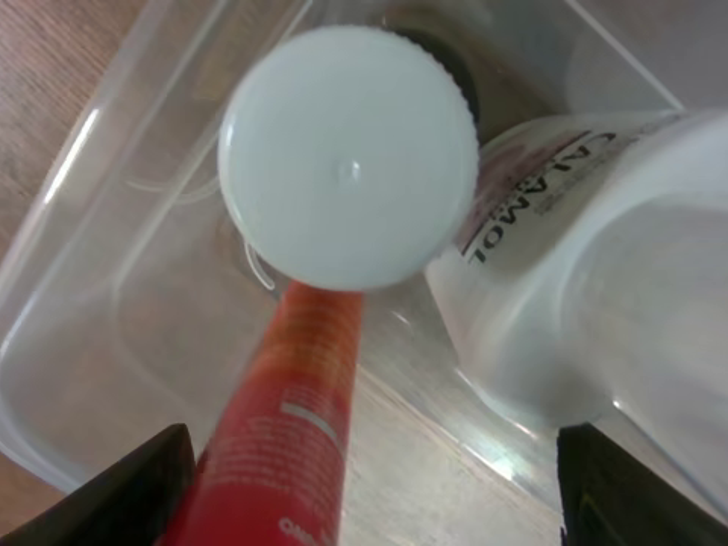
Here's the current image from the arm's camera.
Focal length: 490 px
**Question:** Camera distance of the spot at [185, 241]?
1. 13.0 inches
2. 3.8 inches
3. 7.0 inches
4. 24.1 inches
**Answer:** 3

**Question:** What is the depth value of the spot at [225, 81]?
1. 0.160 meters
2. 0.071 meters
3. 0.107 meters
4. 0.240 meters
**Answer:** 1

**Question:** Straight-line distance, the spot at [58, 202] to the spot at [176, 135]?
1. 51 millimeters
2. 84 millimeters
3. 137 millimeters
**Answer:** 1

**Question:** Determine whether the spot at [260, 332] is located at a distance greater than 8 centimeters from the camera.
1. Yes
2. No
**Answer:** 1

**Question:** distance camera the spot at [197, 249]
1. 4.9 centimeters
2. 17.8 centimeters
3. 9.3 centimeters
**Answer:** 2

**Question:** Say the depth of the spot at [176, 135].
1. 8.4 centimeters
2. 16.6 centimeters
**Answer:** 2

